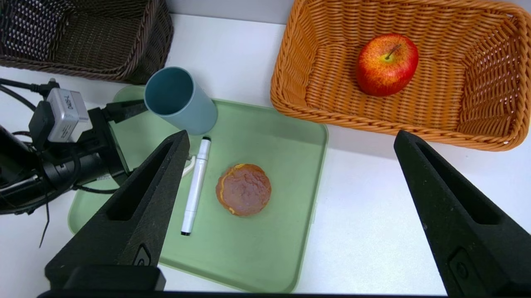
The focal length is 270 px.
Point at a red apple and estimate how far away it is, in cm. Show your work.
Position in the image: (388, 60)
Opposite edges: (383, 95), (391, 33)
Span in the image = sqrt((391 - 383)**2 + (95 - 33)**2) = 63 px
Physical span ~ 8.1 cm
Distance from the camera = focal length * physical span / span in the image = 270 * 8.1 / 63 = 34.7 cm
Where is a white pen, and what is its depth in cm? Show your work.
Position in the image: (200, 167)
Opposite edges: (185, 235), (206, 137)
Span in the image = sqrt((206 - 185)**2 + (235 - 137)**2) = 100 px
Physical span ~ 15.2 cm
Distance from the camera = focal length * physical span / span in the image = 270 * 15.2 / 100 = 41.0 cm
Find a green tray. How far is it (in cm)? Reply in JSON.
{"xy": [242, 251], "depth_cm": 38.9}
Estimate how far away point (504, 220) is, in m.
0.07
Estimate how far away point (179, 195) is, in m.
0.43
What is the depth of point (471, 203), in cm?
8.2
